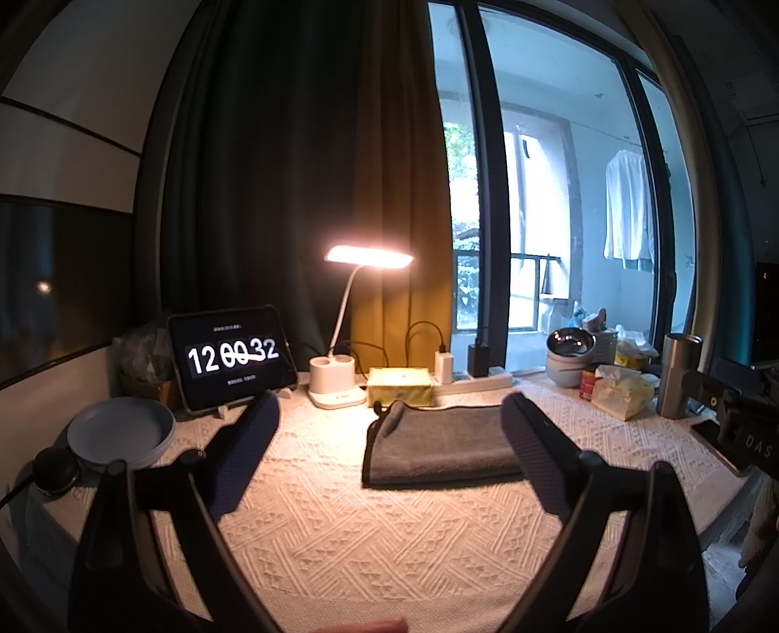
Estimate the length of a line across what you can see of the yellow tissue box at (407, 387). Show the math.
True size ≈ 11.9 cm
Endpoints: (367, 387), (432, 387)
Size in pixels = 432 - 367 = 65 px
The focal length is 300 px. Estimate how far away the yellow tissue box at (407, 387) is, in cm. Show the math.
Depth = focal length × true size / size in pixels = 300 × 11.9 / 65 = 54.9 cm
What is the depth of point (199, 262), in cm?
59.3
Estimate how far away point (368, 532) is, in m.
0.24
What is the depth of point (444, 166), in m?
0.56
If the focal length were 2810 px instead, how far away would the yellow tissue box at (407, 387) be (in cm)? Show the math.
Depth = focal length × true size / size in pixels = 2810 × 11.9 / 65 = 514.4 cm
